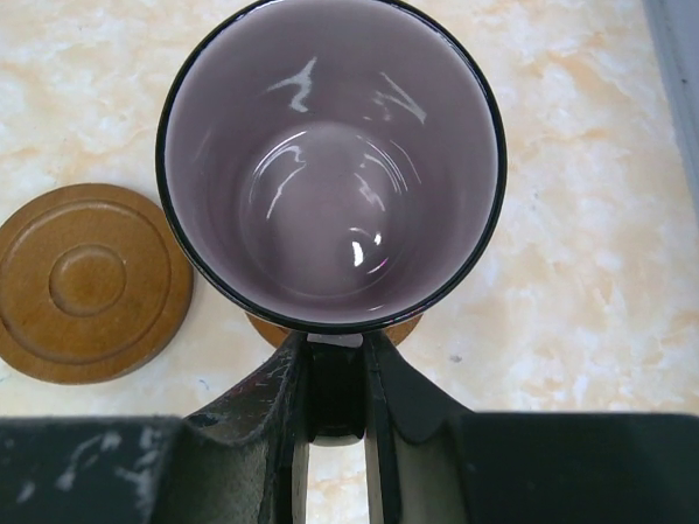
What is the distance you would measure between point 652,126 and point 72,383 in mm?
383

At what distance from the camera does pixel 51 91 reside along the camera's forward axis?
0.277 m

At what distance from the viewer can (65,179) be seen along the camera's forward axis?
26.4 cm

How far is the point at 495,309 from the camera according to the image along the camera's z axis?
26.5cm

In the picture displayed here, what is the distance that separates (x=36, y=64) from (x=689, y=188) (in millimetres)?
419

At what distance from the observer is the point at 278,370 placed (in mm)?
101

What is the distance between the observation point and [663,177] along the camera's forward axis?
0.294m

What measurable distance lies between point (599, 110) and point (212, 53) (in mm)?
279

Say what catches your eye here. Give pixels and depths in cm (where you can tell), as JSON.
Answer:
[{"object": "covered coaster", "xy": [405, 328]}, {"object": "purple mug", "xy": [329, 161], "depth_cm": 15.2}]

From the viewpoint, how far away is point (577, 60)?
0.311 meters

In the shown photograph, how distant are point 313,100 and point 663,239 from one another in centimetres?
25.4

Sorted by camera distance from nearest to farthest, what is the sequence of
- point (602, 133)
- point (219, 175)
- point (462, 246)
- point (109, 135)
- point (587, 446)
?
point (587, 446) → point (462, 246) → point (219, 175) → point (109, 135) → point (602, 133)

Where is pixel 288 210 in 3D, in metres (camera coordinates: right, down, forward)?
(-0.020, -0.017, 0.151)

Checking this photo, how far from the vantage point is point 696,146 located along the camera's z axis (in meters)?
0.301

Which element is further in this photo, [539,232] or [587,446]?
[539,232]

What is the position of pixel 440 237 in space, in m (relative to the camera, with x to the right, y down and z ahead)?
(0.026, -0.007, 0.131)

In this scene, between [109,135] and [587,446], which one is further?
[109,135]

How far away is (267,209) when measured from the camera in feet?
0.491
